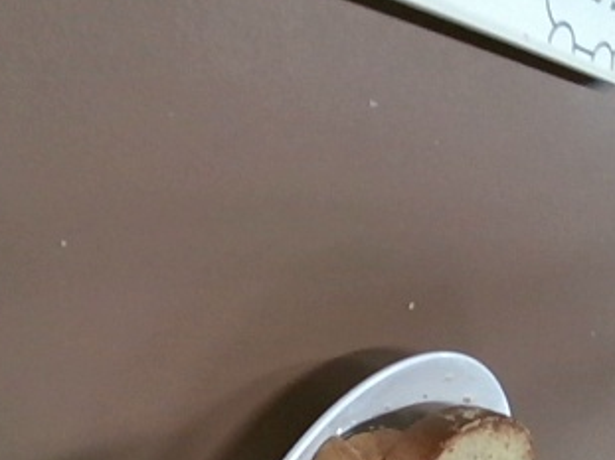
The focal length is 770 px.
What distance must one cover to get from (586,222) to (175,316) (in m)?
0.32

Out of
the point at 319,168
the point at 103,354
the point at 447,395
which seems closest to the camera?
the point at 103,354

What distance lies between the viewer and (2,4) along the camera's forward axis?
0.19 metres

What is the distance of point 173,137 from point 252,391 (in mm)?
102

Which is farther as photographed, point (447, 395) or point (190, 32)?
point (447, 395)

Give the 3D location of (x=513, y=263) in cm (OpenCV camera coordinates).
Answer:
(11.1, 1.9, 41.5)

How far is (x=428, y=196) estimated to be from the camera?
341 millimetres

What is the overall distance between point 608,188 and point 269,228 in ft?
1.00

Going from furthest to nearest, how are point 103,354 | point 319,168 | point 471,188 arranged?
point 471,188 > point 319,168 > point 103,354

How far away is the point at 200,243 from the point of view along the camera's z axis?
0.25 meters

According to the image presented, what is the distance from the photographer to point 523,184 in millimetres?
406

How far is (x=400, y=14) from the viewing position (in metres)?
0.30

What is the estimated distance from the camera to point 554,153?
0.43 meters

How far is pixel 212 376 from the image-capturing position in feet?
0.86

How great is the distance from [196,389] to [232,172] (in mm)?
75

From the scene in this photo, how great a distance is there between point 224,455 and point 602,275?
1.098ft

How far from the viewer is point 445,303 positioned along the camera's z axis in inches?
14.59

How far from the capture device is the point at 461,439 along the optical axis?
0.29 metres

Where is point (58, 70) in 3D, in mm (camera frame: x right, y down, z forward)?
(-65, -42, 200)

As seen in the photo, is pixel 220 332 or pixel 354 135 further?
pixel 354 135

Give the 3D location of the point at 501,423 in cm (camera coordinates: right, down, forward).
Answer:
(8.0, 8.0, 31.5)

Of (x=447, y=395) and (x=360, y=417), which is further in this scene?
(x=447, y=395)

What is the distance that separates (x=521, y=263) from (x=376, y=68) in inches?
6.88
